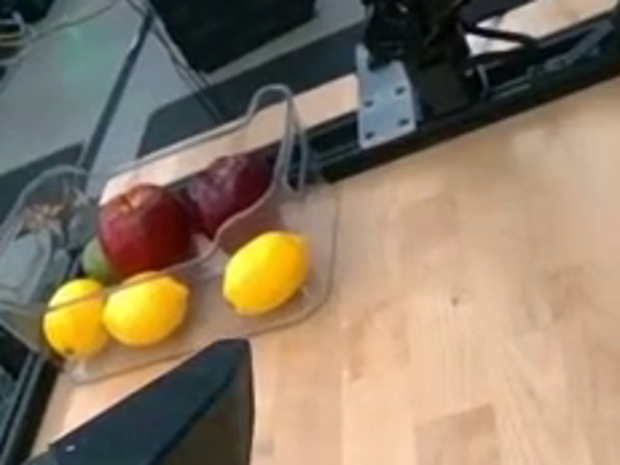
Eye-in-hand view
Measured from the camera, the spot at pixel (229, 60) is 345 centimeters away.
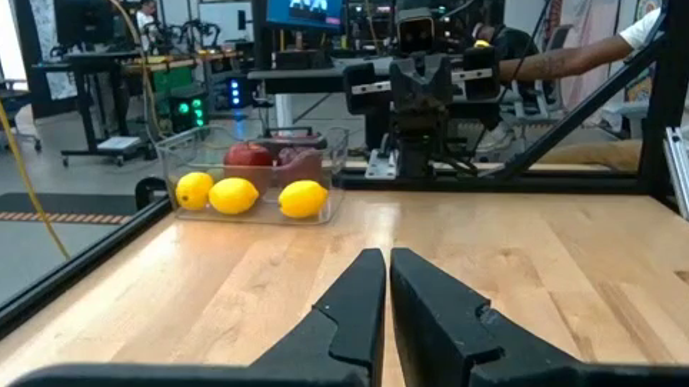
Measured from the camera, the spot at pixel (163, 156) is 65 centimeters away.
